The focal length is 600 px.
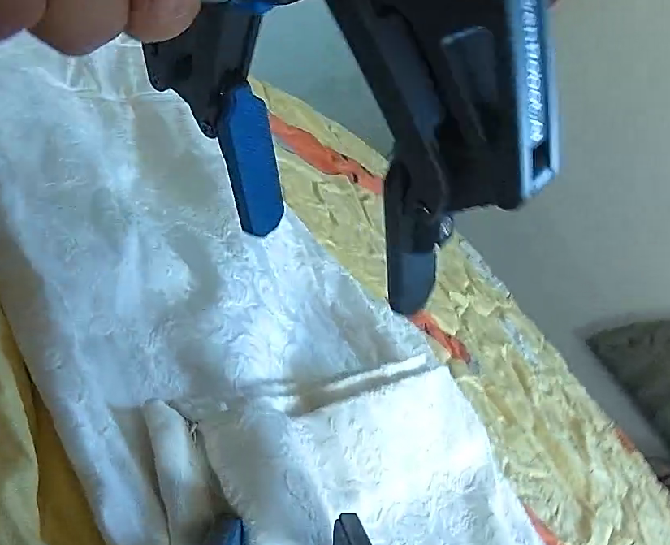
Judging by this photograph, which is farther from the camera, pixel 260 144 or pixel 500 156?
pixel 260 144

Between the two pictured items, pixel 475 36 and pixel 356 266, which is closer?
pixel 475 36

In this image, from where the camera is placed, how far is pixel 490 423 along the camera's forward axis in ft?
1.353

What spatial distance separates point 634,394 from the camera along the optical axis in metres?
1.380

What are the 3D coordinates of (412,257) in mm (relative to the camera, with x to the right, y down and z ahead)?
(26, -5, 201)

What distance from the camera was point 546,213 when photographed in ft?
5.233

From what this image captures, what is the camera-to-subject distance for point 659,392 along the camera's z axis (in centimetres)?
134.3

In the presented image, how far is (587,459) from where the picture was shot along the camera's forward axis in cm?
52.0

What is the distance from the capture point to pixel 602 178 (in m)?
1.522

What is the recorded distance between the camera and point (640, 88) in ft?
4.877

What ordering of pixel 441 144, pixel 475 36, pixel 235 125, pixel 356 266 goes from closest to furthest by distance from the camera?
1. pixel 475 36
2. pixel 441 144
3. pixel 235 125
4. pixel 356 266

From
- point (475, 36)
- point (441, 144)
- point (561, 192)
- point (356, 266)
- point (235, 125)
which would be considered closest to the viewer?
point (475, 36)

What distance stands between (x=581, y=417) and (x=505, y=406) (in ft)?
0.758

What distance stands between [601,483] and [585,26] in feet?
4.903

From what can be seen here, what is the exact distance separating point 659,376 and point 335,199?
45.85 inches

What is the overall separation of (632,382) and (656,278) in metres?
0.277

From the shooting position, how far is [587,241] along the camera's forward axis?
152.5 cm

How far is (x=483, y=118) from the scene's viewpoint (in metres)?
0.147

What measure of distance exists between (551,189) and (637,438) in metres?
0.692

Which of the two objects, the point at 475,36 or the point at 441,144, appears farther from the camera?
the point at 441,144

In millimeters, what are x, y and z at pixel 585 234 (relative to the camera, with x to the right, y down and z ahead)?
(666, -122, 1531)

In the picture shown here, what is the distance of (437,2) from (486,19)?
1.2 centimetres

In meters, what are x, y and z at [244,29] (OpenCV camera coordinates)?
(-0.028, -0.081, 0.189)
